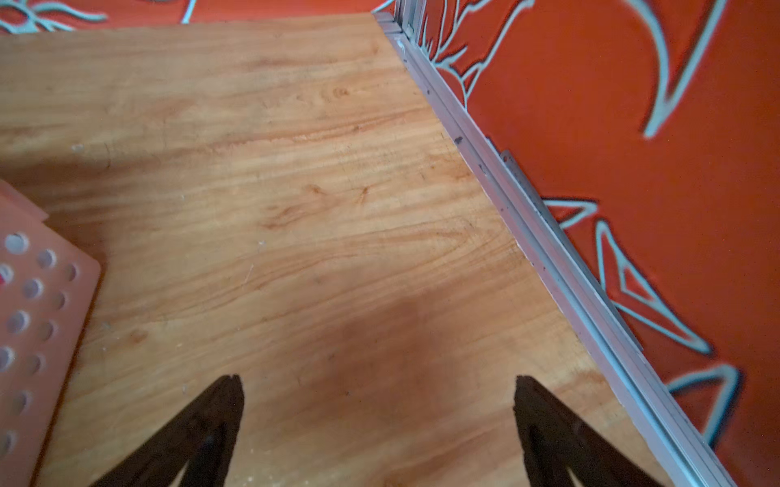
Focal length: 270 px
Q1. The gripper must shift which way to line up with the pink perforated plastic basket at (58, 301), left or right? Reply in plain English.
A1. With the gripper as reference, the pink perforated plastic basket at (58, 301) sits to the left.

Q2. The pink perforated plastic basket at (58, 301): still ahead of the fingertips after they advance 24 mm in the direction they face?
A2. Yes

